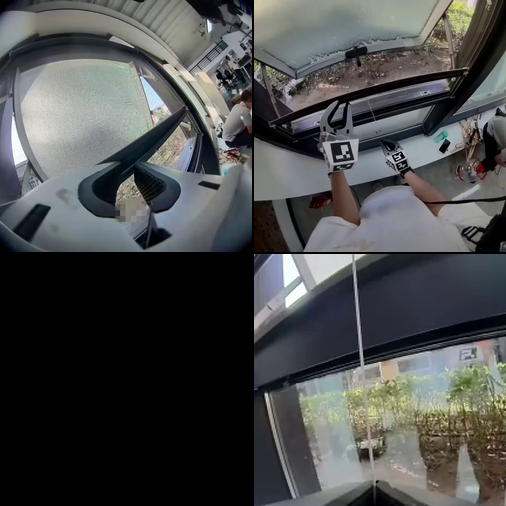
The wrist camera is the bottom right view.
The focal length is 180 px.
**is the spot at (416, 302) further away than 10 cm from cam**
yes

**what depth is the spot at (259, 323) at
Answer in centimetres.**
around 43.6 cm

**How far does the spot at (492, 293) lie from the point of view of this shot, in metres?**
around 0.122 m

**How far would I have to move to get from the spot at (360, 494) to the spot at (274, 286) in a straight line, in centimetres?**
around 65.5 cm

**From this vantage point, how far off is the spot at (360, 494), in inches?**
around 3.5 in

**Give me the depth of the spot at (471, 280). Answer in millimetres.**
around 128 mm

